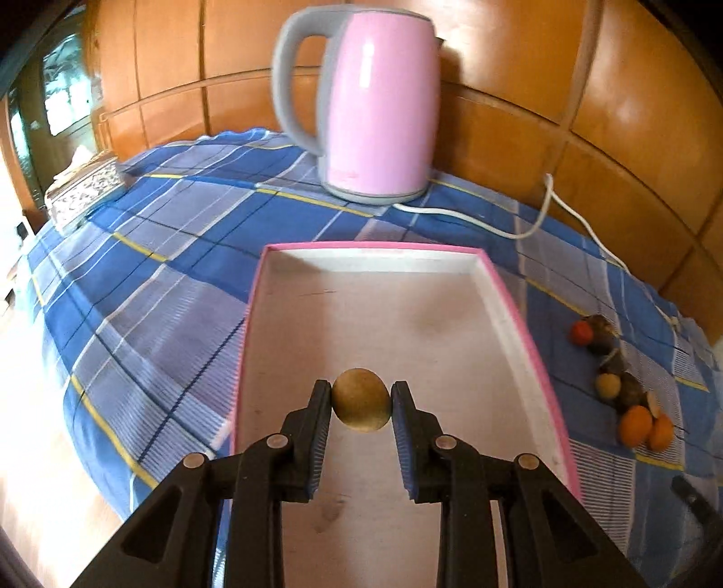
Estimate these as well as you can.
- In terms of distance to the camera, which is greater: the small round yellow-brown fruit located at column 360, row 400 or the point at column 402, row 286?
- The point at column 402, row 286.
- What depth would a depth sensor at the camera report for the point at column 315, row 180?
- 13.5 inches.
- Identify whichever of the pink-rimmed white box located at column 512, row 313 and the pink electric kettle located at column 377, row 104 lies farther from the camera.
- The pink electric kettle.
- Of the point at column 504, row 393 and the point at column 494, row 191, which one is farther from the camera?
- The point at column 494, row 191.
- Is the point at column 202, row 438 nearer to the camera than the point at column 433, row 495, or the other way round?
- The point at column 433, row 495.
